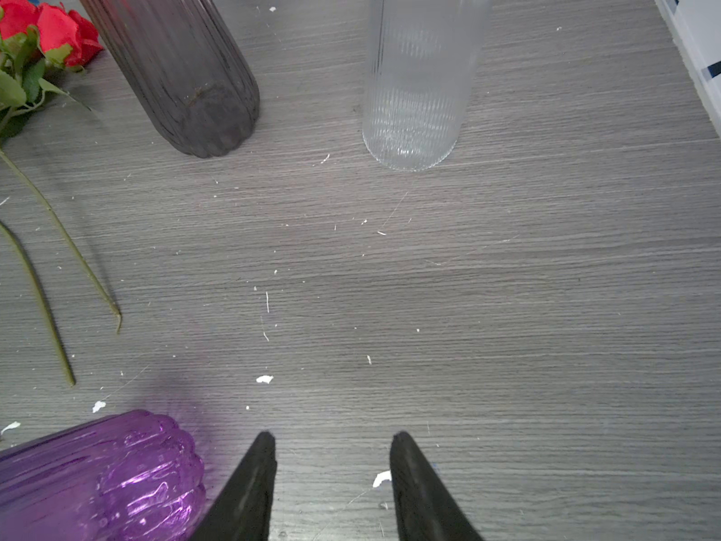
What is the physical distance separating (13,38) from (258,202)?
0.333m

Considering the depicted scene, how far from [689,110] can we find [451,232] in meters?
0.224

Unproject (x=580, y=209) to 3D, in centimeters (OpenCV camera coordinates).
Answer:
(17.3, -4.5, 25.2)

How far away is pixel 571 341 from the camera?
0.223 metres

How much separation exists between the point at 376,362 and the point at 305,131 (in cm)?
21.2

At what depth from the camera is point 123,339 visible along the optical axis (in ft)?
0.797

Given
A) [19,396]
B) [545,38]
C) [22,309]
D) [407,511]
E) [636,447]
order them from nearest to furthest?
[407,511]
[636,447]
[19,396]
[22,309]
[545,38]

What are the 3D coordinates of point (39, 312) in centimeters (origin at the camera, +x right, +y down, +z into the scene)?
(-29.2, 3.5, 25.5)

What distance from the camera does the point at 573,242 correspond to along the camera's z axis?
24.4 centimetres

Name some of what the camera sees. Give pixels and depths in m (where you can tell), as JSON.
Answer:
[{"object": "dark purple vase", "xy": [183, 79], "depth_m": 0.221}, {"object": "clear ribbed glass", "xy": [417, 84]}]

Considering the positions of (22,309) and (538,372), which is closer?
(538,372)

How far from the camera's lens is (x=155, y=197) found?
0.283 m

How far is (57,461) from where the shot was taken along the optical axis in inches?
5.89

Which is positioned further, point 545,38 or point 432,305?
point 545,38

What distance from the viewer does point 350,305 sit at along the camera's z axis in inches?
9.44

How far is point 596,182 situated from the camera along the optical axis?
258 mm

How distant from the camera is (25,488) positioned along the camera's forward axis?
5.32 inches

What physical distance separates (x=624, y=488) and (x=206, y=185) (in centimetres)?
38.0
